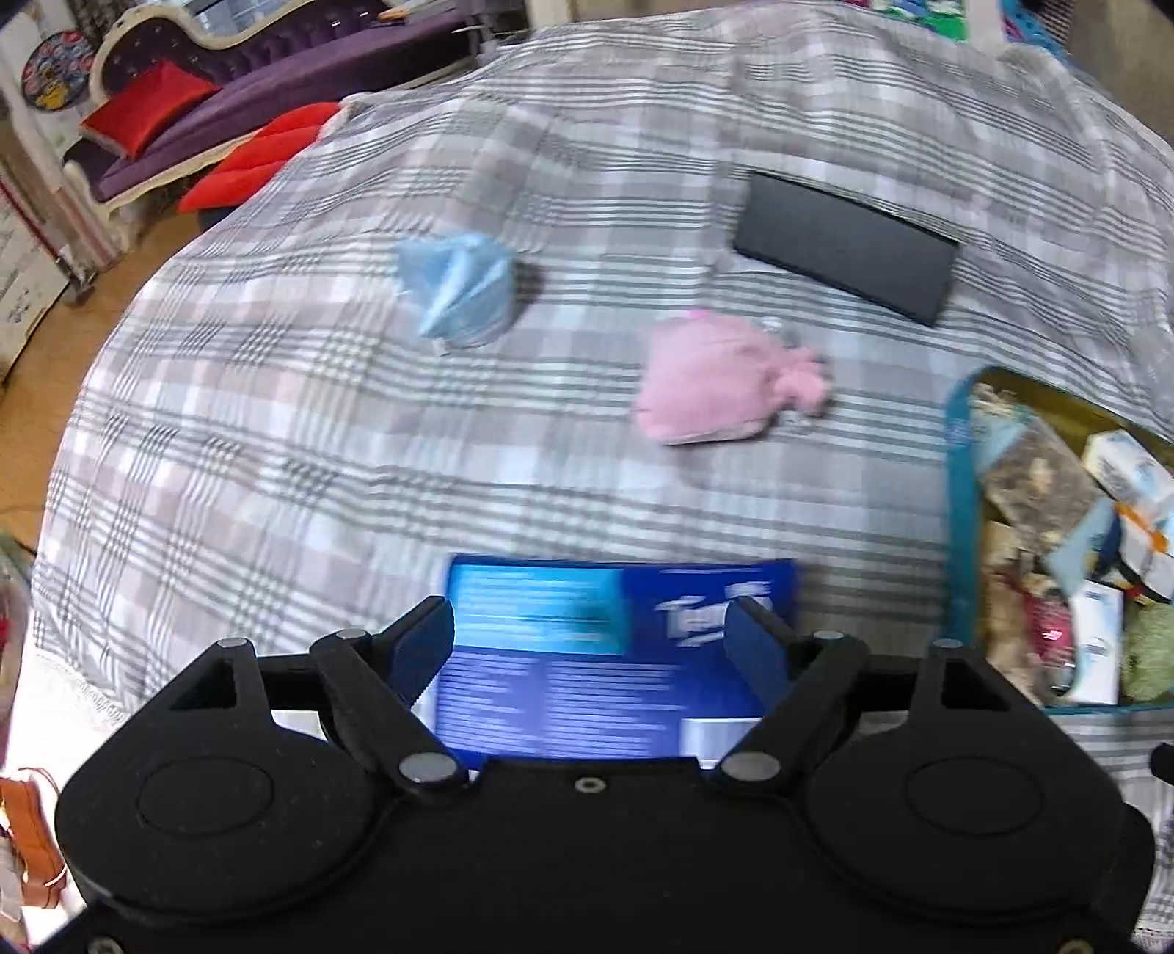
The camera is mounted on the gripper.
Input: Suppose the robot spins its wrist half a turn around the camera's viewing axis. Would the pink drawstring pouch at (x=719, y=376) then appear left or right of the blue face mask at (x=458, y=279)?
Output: Left
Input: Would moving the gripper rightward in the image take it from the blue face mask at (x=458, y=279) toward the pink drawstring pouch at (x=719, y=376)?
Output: Yes
